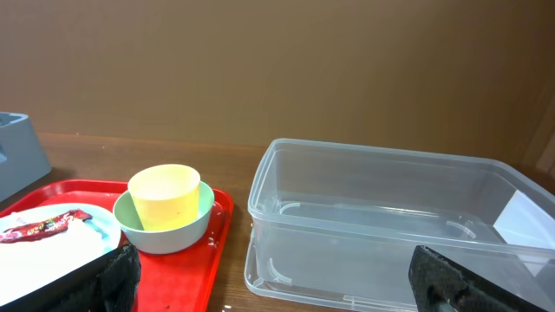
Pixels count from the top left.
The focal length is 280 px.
From the camera's view, is the red wrapper positioned to the right of the gripper? no
is the robot hand on the right or left of the yellow cup in this shot? right
After a forward step of 0.1 meters, would the gripper's fingertips sit beyond the yellow cup? no
